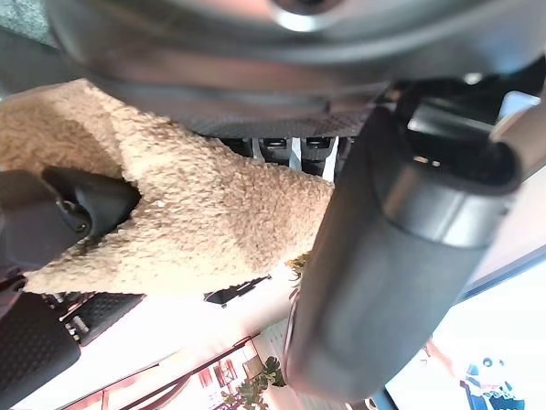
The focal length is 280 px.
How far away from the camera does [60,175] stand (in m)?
0.091

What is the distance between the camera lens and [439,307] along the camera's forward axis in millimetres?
63

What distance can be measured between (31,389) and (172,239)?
113 millimetres

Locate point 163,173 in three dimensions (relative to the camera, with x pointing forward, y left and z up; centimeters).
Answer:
(9.6, 3.7, 1.1)

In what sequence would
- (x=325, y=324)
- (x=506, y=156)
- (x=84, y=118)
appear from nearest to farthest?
(x=506, y=156) → (x=325, y=324) → (x=84, y=118)

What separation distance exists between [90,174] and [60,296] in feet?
0.303

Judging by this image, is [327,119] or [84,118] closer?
[327,119]

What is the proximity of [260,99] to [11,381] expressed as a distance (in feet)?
0.527

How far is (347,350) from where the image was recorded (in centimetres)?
7.4

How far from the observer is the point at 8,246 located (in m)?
0.078

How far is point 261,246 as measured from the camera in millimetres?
111

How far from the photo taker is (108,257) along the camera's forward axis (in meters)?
0.093

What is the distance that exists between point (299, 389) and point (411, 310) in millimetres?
56

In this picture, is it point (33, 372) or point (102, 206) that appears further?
point (33, 372)

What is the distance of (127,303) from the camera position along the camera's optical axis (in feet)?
0.565

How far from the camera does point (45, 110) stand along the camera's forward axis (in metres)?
0.103

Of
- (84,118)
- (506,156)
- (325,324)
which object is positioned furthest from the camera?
(84,118)

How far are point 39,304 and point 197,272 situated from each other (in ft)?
0.322

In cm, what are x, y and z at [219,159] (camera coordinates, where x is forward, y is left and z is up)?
(9.6, 1.8, 1.5)

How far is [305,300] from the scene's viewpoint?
3.19 inches

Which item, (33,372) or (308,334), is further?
(33,372)

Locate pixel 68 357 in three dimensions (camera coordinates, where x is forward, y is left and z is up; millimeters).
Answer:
(143, 103, -77)

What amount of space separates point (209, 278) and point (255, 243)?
0.021 m
